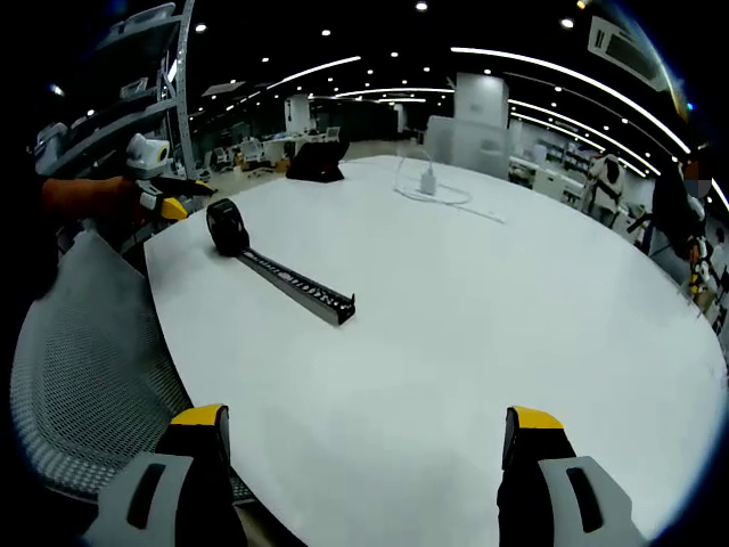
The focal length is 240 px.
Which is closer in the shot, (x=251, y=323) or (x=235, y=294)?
(x=251, y=323)

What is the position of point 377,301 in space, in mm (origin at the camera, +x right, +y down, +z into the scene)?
(11, 13, 264)

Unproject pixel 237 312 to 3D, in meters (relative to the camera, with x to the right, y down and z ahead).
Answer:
(-0.149, 0.026, 0.247)

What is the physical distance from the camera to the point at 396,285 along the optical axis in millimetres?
286

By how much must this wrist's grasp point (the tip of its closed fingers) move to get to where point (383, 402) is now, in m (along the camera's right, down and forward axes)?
(0.008, 0.027, 0.049)

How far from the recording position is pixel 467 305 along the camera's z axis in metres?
0.259

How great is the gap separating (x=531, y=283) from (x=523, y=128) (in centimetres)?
570.2

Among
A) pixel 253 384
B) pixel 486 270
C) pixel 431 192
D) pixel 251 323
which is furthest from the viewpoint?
pixel 431 192

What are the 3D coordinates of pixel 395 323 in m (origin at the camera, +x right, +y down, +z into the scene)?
(0.028, 0.033, 0.240)

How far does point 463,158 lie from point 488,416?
126.7 centimetres

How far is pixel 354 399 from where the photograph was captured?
17.6 cm

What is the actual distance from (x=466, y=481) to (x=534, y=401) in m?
0.098

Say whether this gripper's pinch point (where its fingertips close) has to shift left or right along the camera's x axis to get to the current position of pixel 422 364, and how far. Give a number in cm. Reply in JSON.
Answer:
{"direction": "right", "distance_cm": 4.4}

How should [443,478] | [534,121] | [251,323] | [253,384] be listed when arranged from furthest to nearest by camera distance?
[534,121]
[251,323]
[253,384]
[443,478]

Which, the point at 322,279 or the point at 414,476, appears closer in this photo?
the point at 414,476

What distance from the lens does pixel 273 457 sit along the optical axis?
5.27 inches

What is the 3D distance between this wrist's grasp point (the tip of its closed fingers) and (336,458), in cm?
6.3

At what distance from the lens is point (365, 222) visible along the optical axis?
1.375 ft

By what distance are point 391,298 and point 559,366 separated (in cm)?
20.8

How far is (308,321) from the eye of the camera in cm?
23.9

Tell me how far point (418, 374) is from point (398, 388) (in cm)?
2.2

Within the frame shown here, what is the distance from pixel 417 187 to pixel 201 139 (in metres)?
5.813

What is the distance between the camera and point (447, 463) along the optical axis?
13.3 centimetres

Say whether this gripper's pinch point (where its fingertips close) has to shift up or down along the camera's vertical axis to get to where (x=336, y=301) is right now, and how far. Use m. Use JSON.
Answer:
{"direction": "up", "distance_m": 0.050}

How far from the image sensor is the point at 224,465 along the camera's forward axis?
67 millimetres

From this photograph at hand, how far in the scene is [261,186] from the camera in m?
0.667

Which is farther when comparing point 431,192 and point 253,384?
point 431,192
